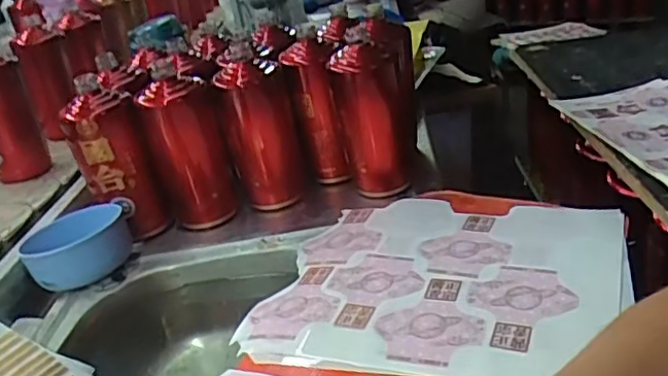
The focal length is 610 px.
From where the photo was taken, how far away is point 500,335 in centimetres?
47.6

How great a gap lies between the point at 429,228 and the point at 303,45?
0.247 m

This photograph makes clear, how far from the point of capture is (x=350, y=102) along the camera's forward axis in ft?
2.231

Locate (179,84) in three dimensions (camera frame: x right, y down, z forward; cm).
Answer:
(-16.2, -10.9, 65.7)

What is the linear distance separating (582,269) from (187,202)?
1.495ft

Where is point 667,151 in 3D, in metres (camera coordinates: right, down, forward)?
(0.326, -0.035, 0.580)

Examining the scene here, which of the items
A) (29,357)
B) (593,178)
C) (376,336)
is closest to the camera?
(376,336)

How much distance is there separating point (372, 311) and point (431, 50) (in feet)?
2.121

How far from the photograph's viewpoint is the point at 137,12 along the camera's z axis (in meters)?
1.183

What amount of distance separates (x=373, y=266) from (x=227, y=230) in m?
0.222

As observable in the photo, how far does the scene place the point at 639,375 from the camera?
0.837 feet

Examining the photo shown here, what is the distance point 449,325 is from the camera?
1.639 feet

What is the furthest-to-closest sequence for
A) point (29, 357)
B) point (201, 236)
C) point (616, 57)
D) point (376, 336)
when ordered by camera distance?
1. point (616, 57)
2. point (201, 236)
3. point (29, 357)
4. point (376, 336)

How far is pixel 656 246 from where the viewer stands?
1.939ft

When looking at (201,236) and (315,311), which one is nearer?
(315,311)

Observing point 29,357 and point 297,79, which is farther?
point 297,79

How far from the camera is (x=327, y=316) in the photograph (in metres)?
0.538

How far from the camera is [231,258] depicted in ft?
2.239

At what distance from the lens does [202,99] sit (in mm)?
696

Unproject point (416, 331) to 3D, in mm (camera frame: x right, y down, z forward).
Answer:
(68, 118, 502)

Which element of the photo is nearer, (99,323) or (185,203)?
(99,323)

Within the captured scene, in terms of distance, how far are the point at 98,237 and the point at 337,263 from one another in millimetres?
248

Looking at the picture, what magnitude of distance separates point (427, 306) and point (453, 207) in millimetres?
164
